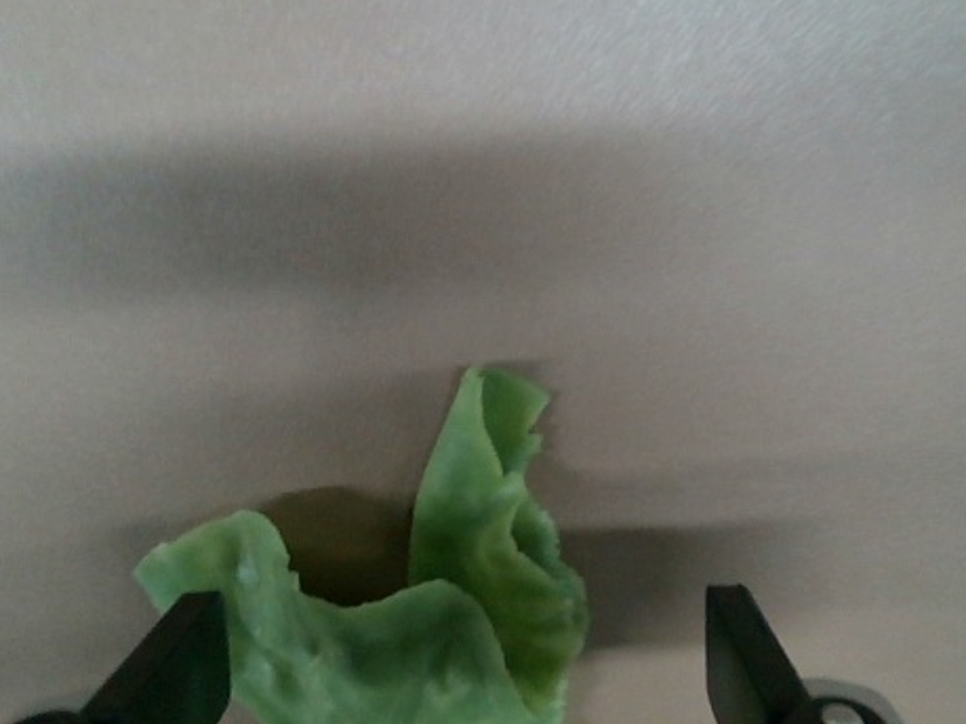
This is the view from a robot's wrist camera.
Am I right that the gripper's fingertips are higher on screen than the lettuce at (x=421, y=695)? Yes.
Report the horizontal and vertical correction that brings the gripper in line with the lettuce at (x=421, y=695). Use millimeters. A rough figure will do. Lining up the fingers on the lettuce at (x=421, y=695) means moving them 9 mm left and 16 mm down.
